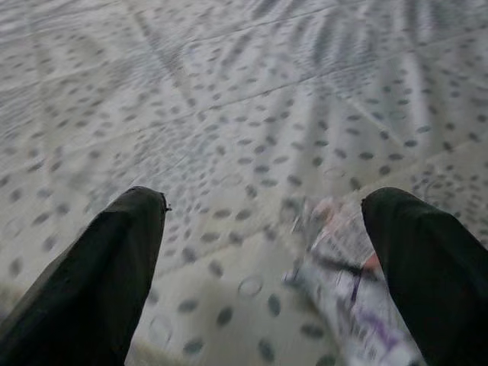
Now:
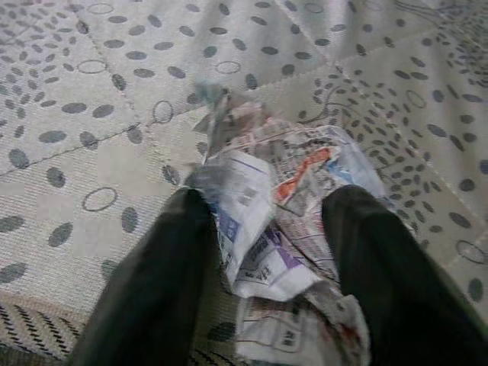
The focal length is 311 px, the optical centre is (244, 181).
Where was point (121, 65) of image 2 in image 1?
[251, 178]
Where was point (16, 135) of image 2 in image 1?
[185, 236]
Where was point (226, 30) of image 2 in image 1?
[327, 142]
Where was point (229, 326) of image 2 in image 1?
out of view
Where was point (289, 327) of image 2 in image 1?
out of view
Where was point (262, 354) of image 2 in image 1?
out of view
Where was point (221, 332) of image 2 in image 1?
out of view
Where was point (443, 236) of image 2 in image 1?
out of view
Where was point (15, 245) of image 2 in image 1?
[195, 323]
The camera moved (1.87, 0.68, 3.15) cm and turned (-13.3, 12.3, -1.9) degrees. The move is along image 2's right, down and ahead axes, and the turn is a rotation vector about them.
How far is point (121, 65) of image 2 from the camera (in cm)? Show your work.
Match in image 1: (251, 178)
Lens distortion: small
With the camera's turn undone = (251, 178) rotated by (13.3, -12.3, 1.9) degrees = (184, 102)
Parallax in x = 184 - 121 = 63 px
Pixels from centre = 184 - 244 = -60 px
Depth = (focal length · move right - pixels from centre · move ahead) / parallax = (311 · 1.87 - (-60) · 3.15) / 63 = (581.57 - (-189)) / 63 = 770.57 / 63 = 12.2 cm
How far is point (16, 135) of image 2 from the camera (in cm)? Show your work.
Match in image 1: (185, 236)
Lens distortion: small
With the camera's turn undone = (185, 236) rotated by (13.3, -12.3, 1.9) degrees = (112, 161)
Parallax in x = 112 - 16 = 96 px
Pixels from centre = 112 - 244 = -132 px
Depth = (focal length · move right - pixels from centre · move ahead) / parallax = (311 · 1.87 - (-132) · 3.15) / 96 = (581.57 - (-415.8)) / 96 = 997.37 / 96 = 10.4 cm
